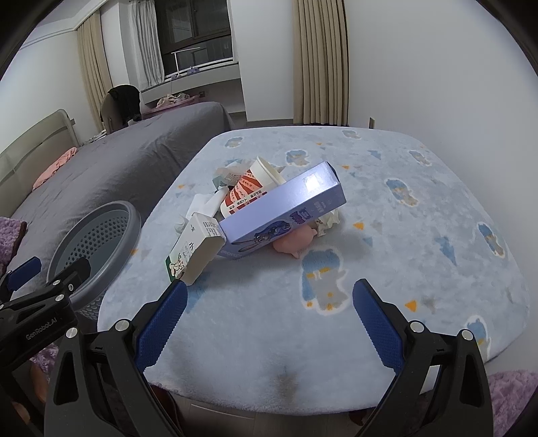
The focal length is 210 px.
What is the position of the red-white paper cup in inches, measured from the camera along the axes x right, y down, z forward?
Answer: (-0.4, -2.3, 9.0)
